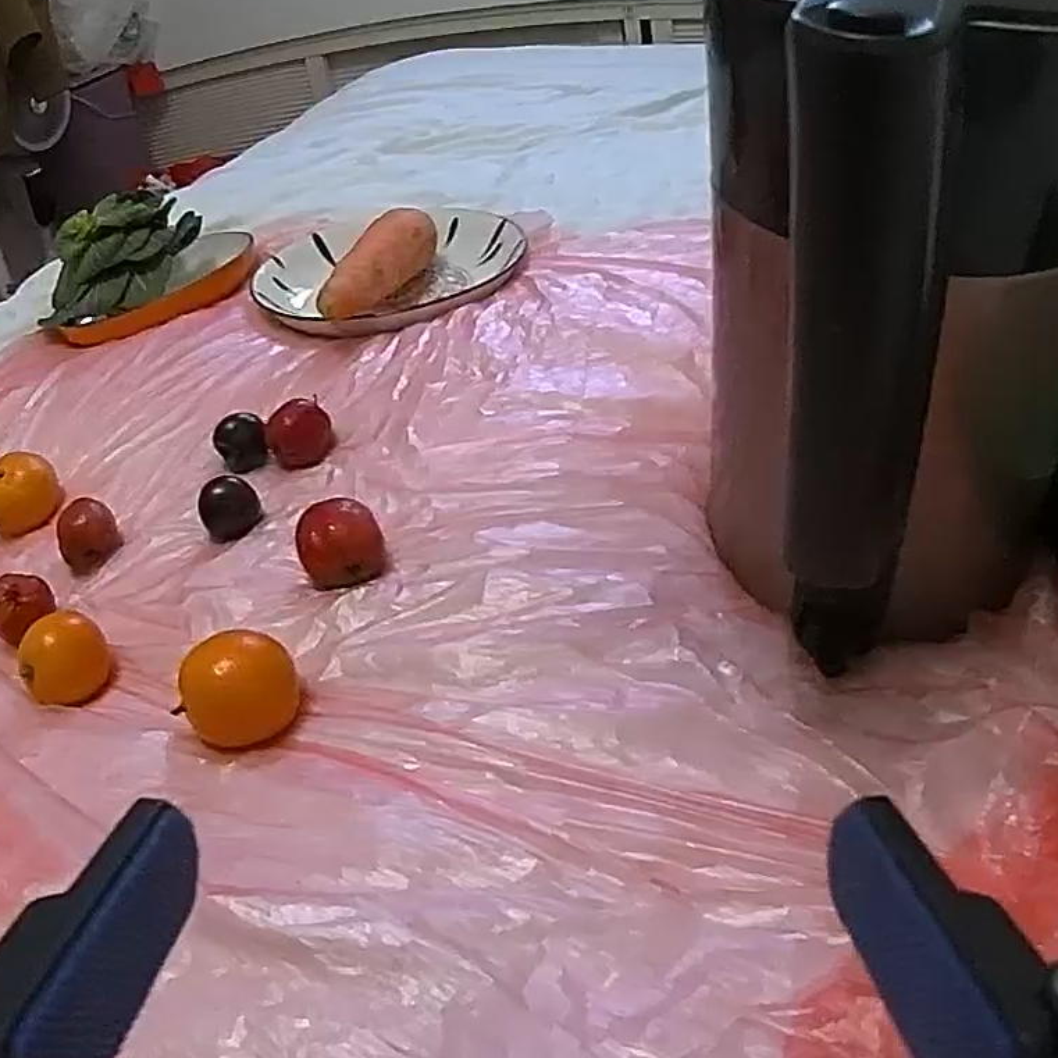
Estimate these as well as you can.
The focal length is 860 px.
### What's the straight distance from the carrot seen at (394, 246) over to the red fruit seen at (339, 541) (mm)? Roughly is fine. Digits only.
300

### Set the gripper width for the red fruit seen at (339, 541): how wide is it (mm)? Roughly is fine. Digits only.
33

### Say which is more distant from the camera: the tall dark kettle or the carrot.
carrot

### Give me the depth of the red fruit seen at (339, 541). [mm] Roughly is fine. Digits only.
315

